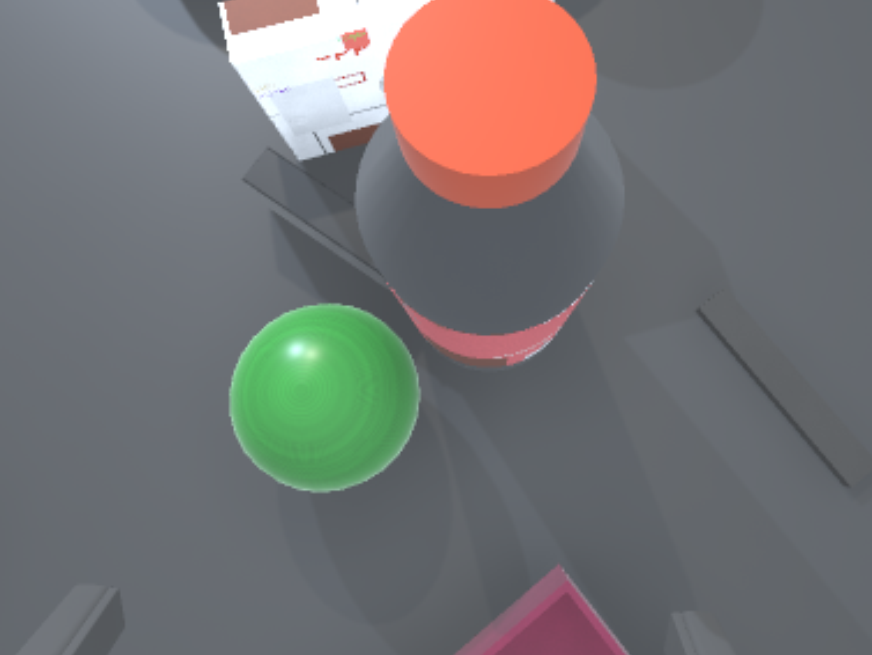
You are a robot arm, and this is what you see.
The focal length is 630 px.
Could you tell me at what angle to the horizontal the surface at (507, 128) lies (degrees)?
0

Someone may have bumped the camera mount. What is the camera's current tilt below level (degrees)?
80

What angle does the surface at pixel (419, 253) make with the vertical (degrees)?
28

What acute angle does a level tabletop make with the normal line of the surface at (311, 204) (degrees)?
89

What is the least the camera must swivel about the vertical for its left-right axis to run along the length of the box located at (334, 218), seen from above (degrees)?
35

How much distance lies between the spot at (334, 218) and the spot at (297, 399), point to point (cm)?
6.6

